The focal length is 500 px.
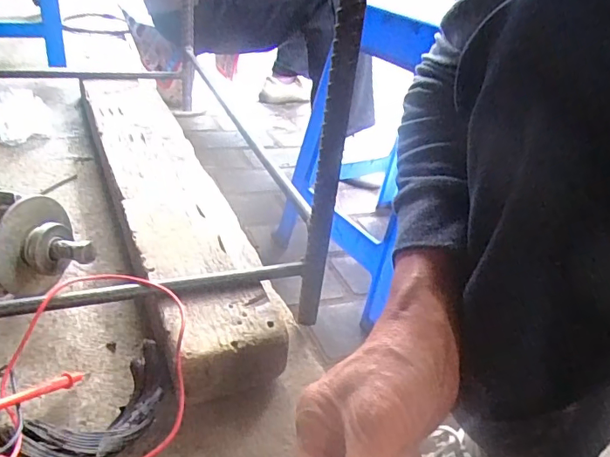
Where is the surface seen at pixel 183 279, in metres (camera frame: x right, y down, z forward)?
(-0.105, 0.044, 0.421)

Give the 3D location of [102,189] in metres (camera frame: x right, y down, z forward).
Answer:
(-0.282, -0.054, 0.674)

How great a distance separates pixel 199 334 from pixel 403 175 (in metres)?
0.198

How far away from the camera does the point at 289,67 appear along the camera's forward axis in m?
1.753

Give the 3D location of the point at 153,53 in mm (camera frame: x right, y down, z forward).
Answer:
(-482, -555, 1545)

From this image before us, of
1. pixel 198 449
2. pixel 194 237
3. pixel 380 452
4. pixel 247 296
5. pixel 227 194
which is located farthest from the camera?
pixel 227 194

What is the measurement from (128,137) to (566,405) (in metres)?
0.613

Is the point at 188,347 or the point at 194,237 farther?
the point at 194,237

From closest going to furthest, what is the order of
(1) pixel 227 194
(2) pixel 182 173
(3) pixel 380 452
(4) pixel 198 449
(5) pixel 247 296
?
1. (3) pixel 380 452
2. (4) pixel 198 449
3. (5) pixel 247 296
4. (2) pixel 182 173
5. (1) pixel 227 194

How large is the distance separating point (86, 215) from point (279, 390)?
0.352 m

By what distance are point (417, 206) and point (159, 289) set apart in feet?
0.714

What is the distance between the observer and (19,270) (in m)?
0.451

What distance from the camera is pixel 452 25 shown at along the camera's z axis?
318mm

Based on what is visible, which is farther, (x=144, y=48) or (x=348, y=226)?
(x=144, y=48)

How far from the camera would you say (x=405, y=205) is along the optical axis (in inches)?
14.29

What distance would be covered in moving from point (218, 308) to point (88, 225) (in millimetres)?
277

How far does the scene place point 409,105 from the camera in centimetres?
38.8

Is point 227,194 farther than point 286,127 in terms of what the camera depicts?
No

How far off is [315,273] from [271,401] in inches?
4.70

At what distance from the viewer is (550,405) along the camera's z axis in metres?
0.306

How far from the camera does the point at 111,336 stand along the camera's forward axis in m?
0.450

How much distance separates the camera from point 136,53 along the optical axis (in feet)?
4.965

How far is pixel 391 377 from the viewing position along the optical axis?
27.5cm
